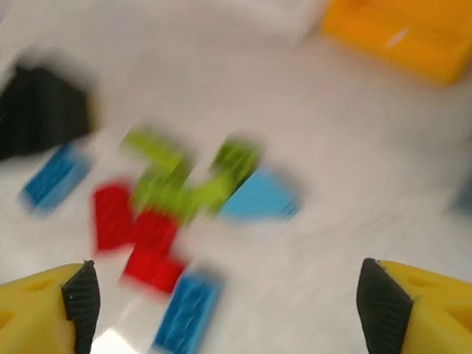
The answer for where the red lego near (113, 212) is vertically in the image relative to the blue brick near (188, 315) is up.
If the red lego near (113, 212) were picked up and set down at the blue brick near (188, 315), it would have traveled across the image to the right.
